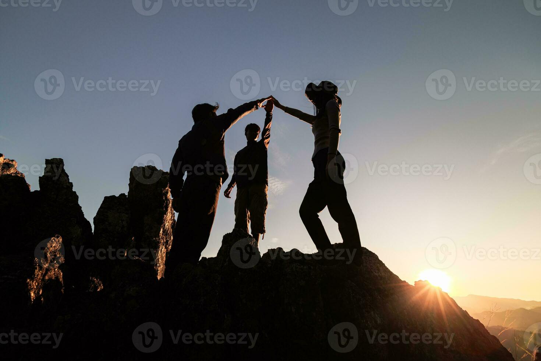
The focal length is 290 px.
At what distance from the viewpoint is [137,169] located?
23.3 feet

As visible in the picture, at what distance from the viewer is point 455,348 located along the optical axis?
12.8ft

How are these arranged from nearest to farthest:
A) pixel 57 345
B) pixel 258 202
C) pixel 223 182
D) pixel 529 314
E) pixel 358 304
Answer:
pixel 57 345 → pixel 358 304 → pixel 223 182 → pixel 258 202 → pixel 529 314

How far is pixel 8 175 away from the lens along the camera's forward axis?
5879 millimetres

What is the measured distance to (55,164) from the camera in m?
6.56

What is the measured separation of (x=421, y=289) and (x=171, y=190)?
442cm

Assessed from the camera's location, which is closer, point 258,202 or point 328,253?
point 328,253

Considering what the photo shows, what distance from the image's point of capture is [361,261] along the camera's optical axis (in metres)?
4.39

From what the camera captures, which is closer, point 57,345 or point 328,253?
point 57,345

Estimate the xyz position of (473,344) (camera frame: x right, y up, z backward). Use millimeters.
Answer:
(2851, -2307, -4047)

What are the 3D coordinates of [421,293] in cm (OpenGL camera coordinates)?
(235, -175, -447)

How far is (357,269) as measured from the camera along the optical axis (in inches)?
179

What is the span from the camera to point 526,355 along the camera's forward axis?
17.9 ft

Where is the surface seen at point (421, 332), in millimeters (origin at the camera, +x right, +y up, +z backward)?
(2062, -2067, -3916)

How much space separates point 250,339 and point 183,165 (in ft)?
9.80

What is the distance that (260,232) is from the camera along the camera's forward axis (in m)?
7.01

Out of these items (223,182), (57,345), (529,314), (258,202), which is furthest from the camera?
(529,314)

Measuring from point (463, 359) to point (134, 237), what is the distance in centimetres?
611

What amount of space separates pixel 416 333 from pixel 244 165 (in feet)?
16.4

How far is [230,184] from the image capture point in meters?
7.85

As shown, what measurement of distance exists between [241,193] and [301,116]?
2.68m

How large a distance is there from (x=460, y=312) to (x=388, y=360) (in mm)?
1802

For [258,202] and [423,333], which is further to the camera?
[258,202]
